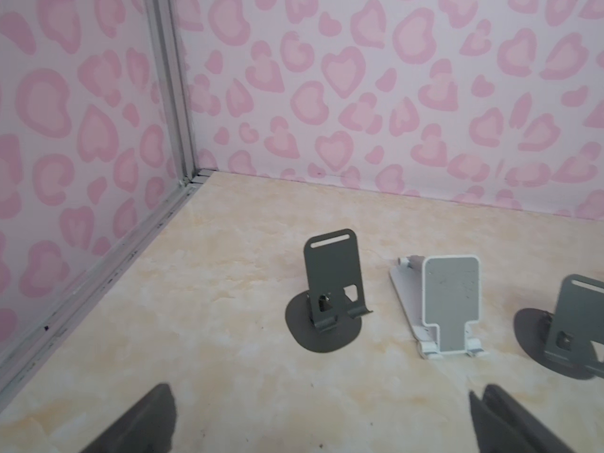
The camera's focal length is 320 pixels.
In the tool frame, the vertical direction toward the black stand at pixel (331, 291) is down.
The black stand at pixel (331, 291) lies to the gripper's right.
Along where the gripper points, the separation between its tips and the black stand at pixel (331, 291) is 18.6cm.
